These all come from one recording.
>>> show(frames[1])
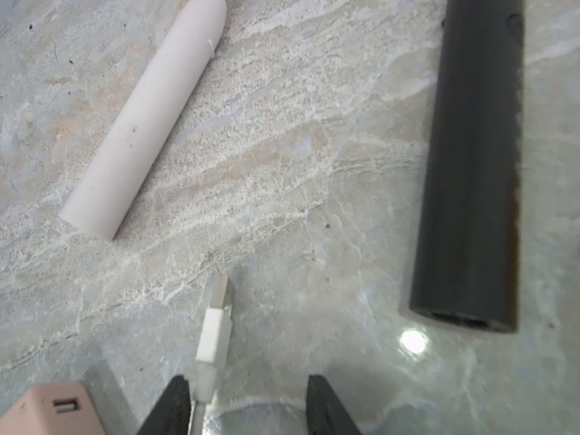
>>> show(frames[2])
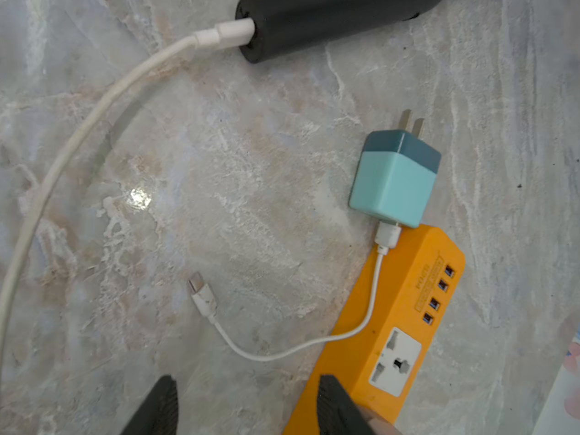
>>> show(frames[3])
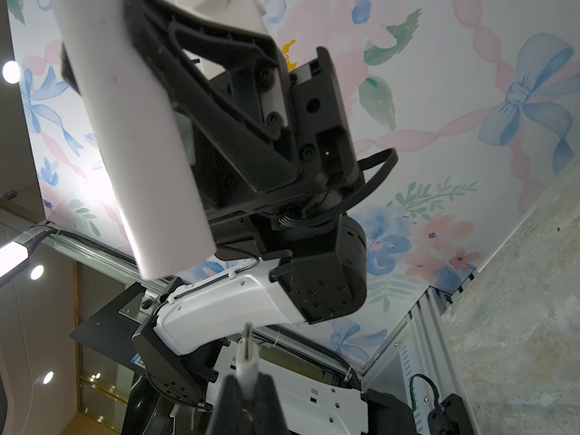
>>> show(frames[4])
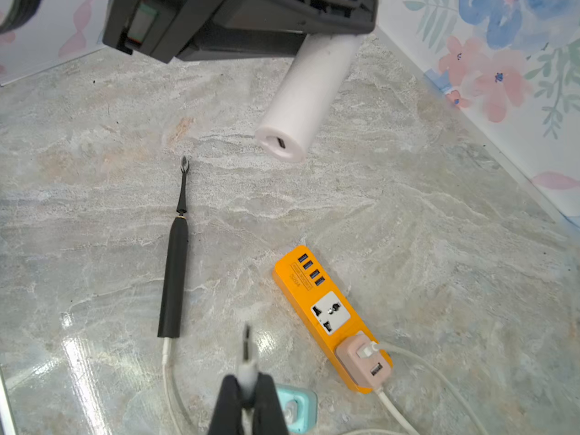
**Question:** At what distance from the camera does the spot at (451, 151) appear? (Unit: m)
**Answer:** 0.516 m

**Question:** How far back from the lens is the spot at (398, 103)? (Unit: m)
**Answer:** 0.535 m

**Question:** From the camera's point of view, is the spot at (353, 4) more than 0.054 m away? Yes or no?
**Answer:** Yes

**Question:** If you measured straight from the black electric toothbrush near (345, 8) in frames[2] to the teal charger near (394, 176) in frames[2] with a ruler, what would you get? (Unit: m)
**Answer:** 0.083 m

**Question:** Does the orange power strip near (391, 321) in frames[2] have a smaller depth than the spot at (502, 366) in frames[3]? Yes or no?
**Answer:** Yes

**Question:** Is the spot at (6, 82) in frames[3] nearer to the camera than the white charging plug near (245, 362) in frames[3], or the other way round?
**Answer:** The white charging plug near (245, 362) in frames[3]

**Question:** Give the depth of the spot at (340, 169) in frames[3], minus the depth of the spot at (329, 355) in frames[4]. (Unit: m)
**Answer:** -0.211 m

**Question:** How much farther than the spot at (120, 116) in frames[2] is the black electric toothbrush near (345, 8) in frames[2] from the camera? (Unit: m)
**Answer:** 0.029 m

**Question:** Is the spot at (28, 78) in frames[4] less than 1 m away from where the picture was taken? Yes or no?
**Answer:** Yes

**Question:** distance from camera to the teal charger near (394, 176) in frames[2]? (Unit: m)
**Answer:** 0.178 m

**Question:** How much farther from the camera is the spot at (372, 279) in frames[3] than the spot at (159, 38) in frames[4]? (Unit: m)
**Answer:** 0.556 m

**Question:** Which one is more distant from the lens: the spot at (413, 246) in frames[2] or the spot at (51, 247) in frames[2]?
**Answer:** The spot at (413, 246) in frames[2]

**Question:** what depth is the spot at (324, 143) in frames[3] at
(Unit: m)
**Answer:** 0.147 m

